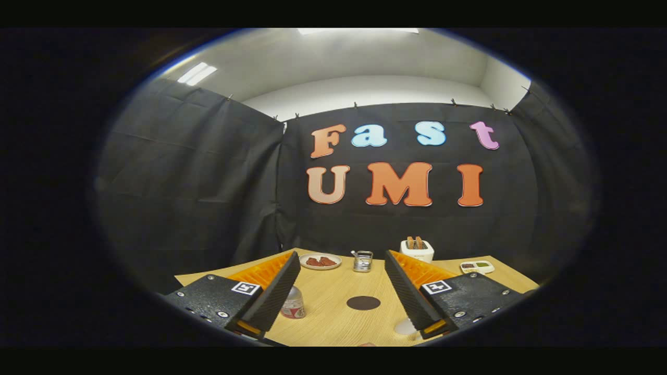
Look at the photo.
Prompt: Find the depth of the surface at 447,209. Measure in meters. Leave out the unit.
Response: 0.779

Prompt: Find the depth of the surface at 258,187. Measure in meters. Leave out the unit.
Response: 1.303

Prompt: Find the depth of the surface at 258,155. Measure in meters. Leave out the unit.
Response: 1.241

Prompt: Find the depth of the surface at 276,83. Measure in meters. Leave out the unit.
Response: 1.375

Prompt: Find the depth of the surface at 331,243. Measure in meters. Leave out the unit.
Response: 1.151

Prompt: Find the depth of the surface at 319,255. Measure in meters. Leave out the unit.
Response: 0.980

